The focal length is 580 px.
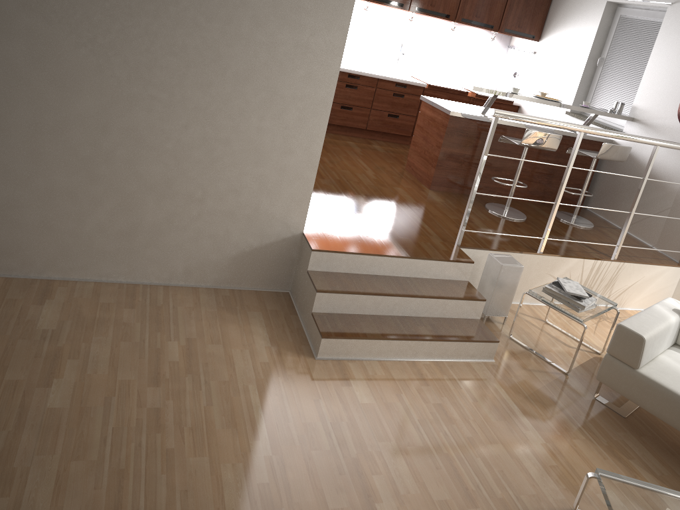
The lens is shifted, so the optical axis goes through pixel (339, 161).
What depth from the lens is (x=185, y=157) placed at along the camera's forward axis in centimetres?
353

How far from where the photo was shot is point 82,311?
3.28 m

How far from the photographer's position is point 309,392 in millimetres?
3055

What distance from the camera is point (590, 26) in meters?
6.56

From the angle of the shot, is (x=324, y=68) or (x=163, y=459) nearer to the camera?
(x=163, y=459)

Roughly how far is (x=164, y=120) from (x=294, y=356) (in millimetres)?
1564

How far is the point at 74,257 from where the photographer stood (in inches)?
139

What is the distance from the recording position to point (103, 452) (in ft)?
7.89

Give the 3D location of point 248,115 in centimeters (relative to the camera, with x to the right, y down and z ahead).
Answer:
(-56, -28, 355)

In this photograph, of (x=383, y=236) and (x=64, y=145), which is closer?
(x=64, y=145)

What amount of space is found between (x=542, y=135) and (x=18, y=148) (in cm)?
396

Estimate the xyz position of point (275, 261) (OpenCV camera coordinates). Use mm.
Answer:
(-433, 676, 3931)

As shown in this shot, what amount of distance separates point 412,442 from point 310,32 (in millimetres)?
2317

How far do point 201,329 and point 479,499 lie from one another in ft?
5.61

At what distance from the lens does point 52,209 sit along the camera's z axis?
134 inches

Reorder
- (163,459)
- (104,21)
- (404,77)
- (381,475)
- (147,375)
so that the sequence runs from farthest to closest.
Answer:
(404,77), (104,21), (147,375), (381,475), (163,459)

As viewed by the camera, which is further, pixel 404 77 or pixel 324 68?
pixel 404 77

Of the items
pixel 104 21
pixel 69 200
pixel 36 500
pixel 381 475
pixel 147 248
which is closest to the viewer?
pixel 36 500

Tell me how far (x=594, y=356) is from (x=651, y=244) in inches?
72.3

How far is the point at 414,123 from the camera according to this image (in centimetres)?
723

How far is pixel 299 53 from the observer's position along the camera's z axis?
3.52 metres

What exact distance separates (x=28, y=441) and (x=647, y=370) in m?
3.16

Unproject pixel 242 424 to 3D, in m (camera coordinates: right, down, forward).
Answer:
(-0.46, 1.23, 2.73)
